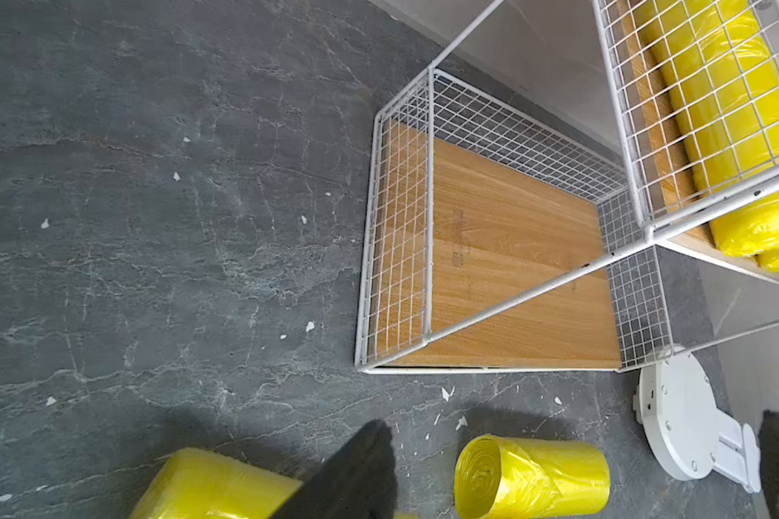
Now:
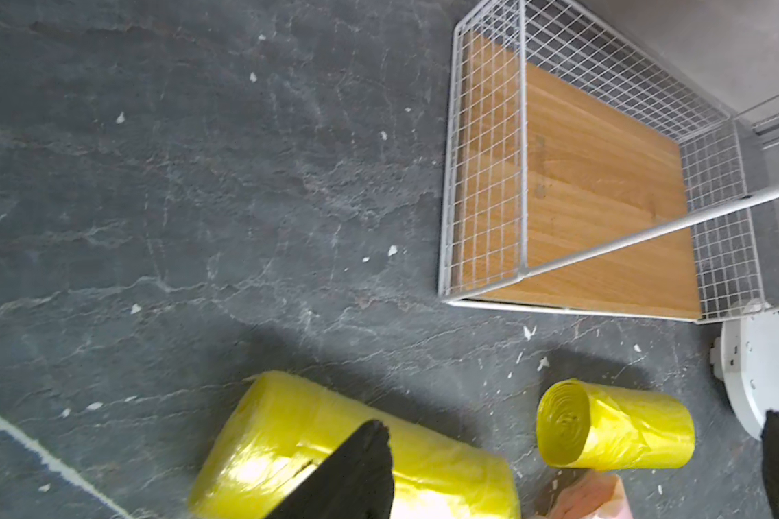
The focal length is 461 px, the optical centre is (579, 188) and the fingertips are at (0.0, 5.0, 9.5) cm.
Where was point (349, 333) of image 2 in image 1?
[264, 408]
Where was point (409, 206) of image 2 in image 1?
[328, 283]
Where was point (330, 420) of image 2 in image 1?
[240, 489]
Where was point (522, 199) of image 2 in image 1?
[428, 269]
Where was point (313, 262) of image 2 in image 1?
[230, 343]
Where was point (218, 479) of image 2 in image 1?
out of view
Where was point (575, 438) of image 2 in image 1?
[488, 491]
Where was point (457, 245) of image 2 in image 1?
[373, 316]
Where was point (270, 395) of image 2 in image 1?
[182, 471]
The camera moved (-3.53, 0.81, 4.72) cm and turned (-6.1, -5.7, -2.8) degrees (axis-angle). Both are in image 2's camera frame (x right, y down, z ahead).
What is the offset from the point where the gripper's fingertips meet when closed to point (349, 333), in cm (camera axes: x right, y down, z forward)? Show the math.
In image 1: (264, 408)
Lens distortion: small
Corrected for the turn = (264, 408) rotated by (6.1, 5.7, 2.8) degrees = (330, 327)
Disparity in x = 330 - 349 = -19 px
Pixels from centre = 330 - 579 = -249 px
Depth = (focal length · move right - pixels from centre · move ahead) / disparity = (461 · (-3.53) - (-249) · 4.72) / (-19) = (-1627.33 - (-1175.28)) / (-19) = -452.05 / (-19) = 23.8 cm
Right of the camera ≈ -12.0 cm
Down from the camera ≈ 7.0 cm
From the fingertips = (right, down, depth) - fingertips = (-12.0, 7.0, 23.8) - (0.0, 5.0, 9.5) = (-12.0, 2.0, 14.3) cm
Between the fingers? no
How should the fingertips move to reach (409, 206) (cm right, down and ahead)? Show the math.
In image 1: (328, 283)
Lens distortion: small
Corrected for the turn = (328, 283) rotated by (6.1, 5.7, 2.8) degrees = (385, 219)
Disparity in x = 385 - 409 = -24 px
Pixels from centre = 385 - 579 = -194 px
Depth = (focal length · move right - pixels from centre · move ahead) / disparity = (461 · (-3.53) - (-194) · 4.72) / (-24) = (-1627.33 - (-915.68)) / (-24) = -711.65 / (-24) = 29.7 cm
Right of the camera = (x - centre x) · depth / focal length = (409 - 579) · 29.7 / 461 = -11.0 cm
Down from the camera = (y - centre y) · depth / focal length = (206 - 188) · 29.7 / 461 = 1.2 cm
From the fingertips = (right, down, depth) - fingertips = (-11.0, 1.2, 29.7) - (0.0, 5.0, 9.5) = (-11.0, -3.8, 20.2) cm
Between the fingers? no
